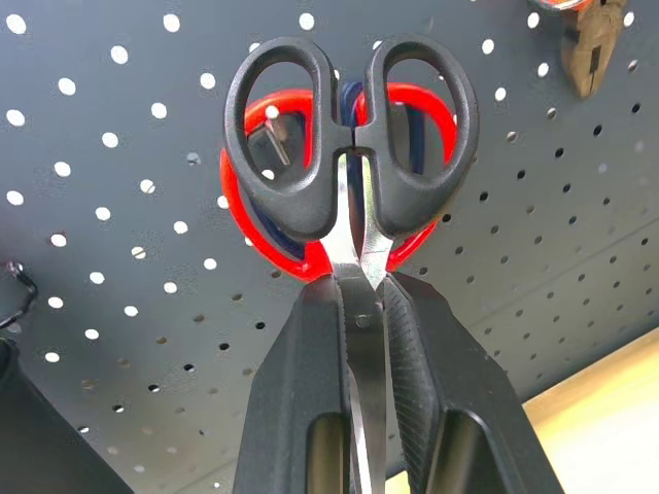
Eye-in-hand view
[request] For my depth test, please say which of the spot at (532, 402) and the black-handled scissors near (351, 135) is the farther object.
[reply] The spot at (532, 402).
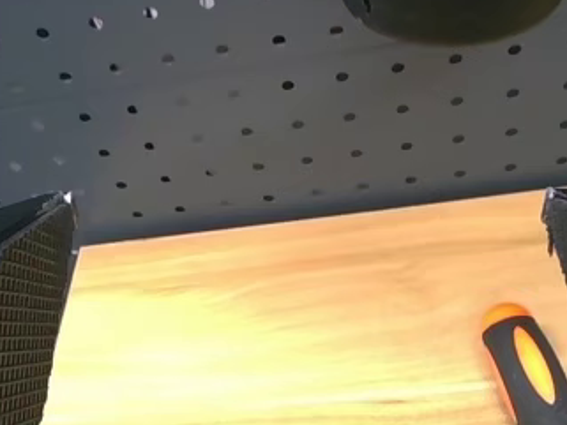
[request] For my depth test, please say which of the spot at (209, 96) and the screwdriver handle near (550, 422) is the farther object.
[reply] The spot at (209, 96).
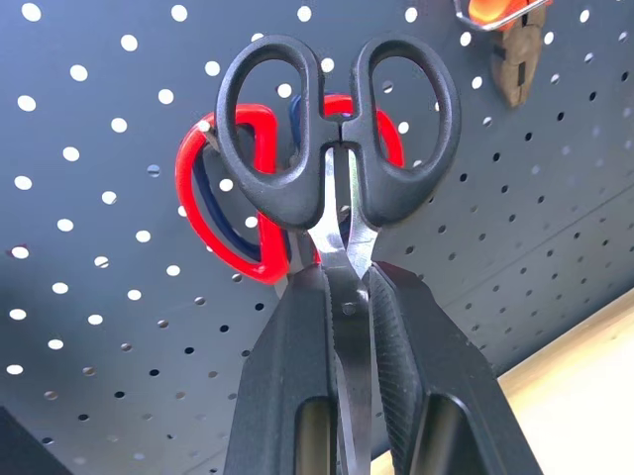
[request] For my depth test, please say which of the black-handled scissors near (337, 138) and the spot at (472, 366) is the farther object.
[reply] The black-handled scissors near (337, 138).
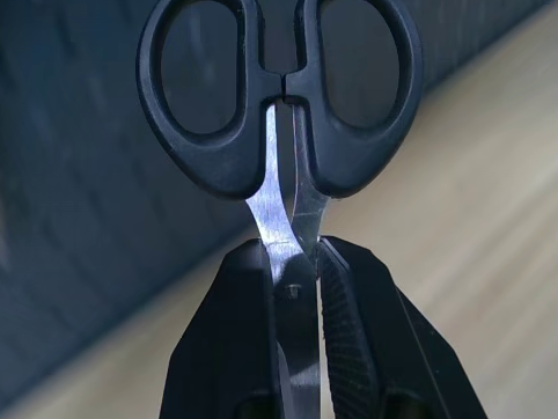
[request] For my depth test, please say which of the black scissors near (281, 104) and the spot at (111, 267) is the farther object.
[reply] The spot at (111, 267).
